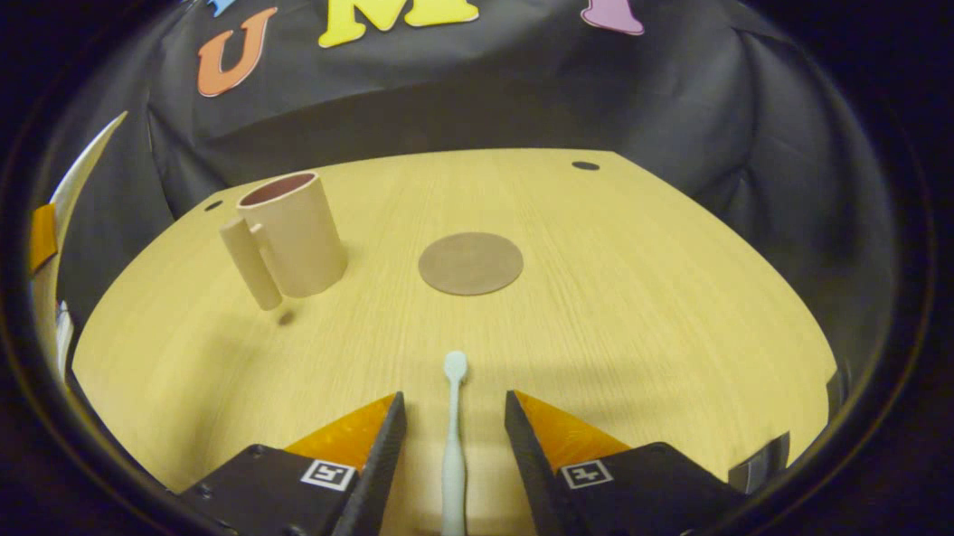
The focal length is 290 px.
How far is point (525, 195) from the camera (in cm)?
38.2
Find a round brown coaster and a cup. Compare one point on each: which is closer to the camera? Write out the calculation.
Round brown coaster: at (472, 263), depth ≈ 26.4 cm
Cup: at (293, 237), depth ≈ 19.9 cm
Comparison: 19.9 < 26.4
Answer: cup
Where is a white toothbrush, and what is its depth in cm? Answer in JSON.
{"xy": [453, 450], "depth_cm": 11.6}
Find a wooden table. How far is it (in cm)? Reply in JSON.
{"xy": [646, 296], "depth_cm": 20.8}
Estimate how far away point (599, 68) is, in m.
0.409
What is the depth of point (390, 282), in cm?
24.6
